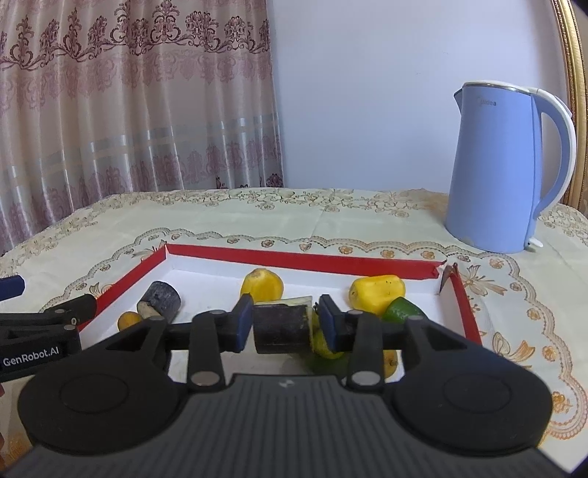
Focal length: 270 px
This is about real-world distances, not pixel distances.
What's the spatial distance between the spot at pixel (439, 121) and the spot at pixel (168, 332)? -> Approximately 1064 millimetres.
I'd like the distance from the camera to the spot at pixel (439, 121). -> Approximately 834 millimetres.
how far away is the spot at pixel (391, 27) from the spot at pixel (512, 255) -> Approximately 949 millimetres.
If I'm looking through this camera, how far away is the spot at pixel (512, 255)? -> Approximately 275 millimetres.
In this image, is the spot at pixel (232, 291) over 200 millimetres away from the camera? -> Yes.
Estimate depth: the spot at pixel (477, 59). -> Approximately 604 millimetres.
